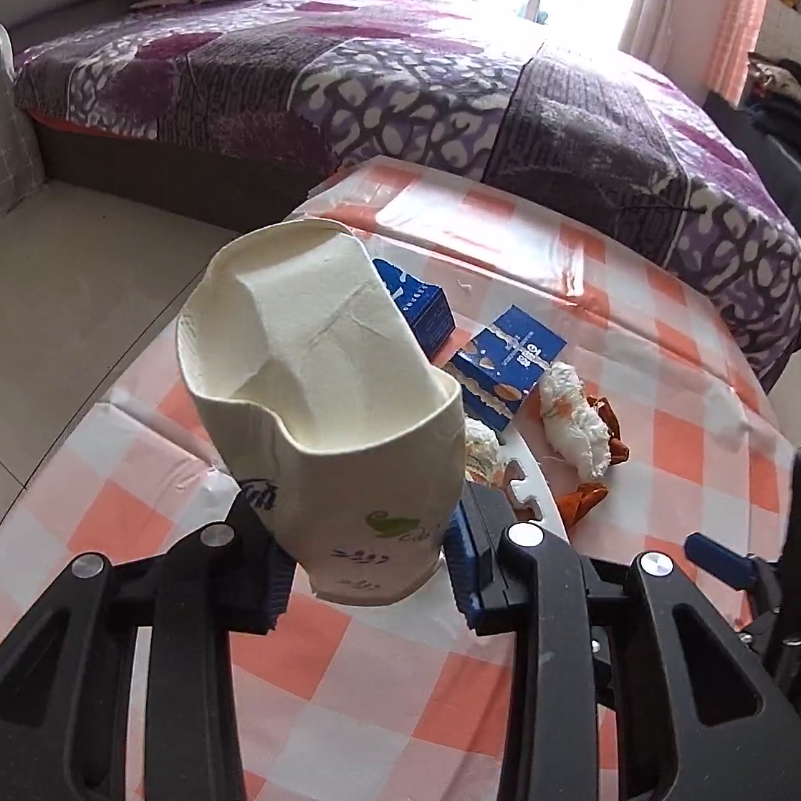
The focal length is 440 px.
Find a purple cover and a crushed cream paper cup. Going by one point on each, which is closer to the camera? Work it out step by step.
Purple cover: pixel (330, 78), depth ≈ 52.3 cm
Crushed cream paper cup: pixel (327, 411), depth ≈ 6.7 cm
Comparison: 6.7 < 52.3
Closer: crushed cream paper cup
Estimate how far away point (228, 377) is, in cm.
6.9
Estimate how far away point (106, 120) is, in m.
0.670
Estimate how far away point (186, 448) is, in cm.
25.4
